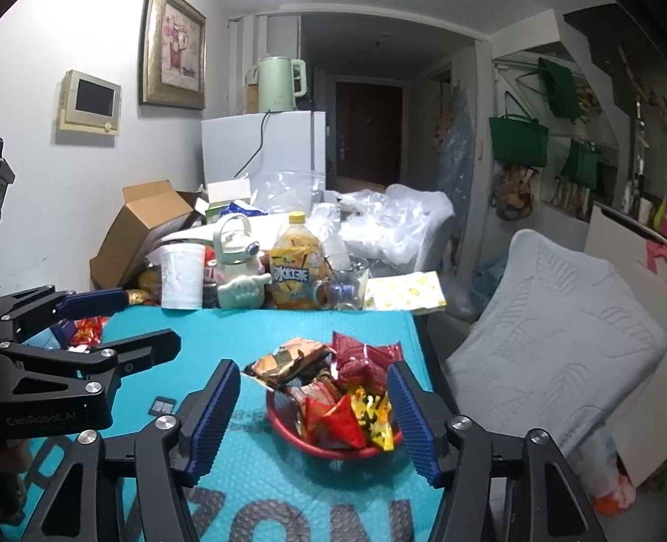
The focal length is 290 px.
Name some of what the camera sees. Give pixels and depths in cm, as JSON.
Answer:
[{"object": "red bowl", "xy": [334, 452], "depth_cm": 23.9}]

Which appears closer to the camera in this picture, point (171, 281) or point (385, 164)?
point (171, 281)

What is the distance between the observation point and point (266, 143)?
103.2 centimetres

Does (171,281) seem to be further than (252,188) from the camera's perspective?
No

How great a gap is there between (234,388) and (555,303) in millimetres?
598

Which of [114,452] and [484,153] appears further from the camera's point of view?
[484,153]

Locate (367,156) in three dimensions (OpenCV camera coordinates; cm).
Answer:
(48.2, -157.5, 372.3)

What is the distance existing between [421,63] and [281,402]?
11.201ft

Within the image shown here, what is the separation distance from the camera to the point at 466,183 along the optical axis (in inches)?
74.92

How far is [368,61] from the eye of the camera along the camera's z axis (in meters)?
2.679

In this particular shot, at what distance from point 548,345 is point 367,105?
3.815 m

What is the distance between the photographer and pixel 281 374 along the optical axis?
292mm

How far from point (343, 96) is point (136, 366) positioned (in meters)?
4.067

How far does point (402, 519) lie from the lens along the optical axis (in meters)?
0.207

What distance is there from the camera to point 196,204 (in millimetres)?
739

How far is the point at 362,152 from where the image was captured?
3711mm

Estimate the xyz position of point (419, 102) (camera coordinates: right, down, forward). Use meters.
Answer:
(1.108, -2.139, 3.093)

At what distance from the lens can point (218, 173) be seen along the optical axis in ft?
3.506
